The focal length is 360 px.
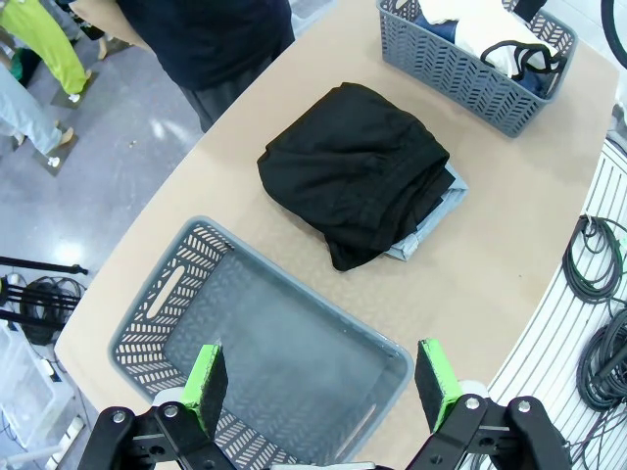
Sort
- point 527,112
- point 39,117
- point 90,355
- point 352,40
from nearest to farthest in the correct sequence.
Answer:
point 527,112 → point 90,355 → point 352,40 → point 39,117

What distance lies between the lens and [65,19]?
181.5cm

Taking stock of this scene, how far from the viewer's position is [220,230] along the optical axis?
393 millimetres

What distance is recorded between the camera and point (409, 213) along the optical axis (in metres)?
0.443

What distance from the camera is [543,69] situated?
39.8cm

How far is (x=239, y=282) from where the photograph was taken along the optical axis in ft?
1.647

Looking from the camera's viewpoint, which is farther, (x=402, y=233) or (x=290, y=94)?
(x=290, y=94)

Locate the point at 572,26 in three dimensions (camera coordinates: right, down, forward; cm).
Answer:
(132.1, -107.2, 120.3)

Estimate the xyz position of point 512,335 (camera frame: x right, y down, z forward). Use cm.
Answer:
(28.8, 14.0, 44.0)

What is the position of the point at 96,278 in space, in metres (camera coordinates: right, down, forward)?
(-0.378, 0.071, 0.538)

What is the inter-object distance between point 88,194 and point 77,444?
1.328m

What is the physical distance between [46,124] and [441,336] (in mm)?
2092

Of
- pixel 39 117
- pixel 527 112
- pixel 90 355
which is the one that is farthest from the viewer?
pixel 39 117

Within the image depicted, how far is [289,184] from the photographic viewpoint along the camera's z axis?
1.496 ft

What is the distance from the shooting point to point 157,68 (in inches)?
70.28

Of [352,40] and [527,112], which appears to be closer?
[527,112]

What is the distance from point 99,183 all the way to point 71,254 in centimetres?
40.4

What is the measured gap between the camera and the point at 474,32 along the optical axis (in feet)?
1.316

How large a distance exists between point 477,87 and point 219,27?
1.587 feet

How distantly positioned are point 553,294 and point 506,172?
0.918ft

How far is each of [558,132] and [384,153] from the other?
357 millimetres

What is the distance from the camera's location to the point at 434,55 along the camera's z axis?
0.464 metres

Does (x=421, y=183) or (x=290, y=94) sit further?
(x=290, y=94)
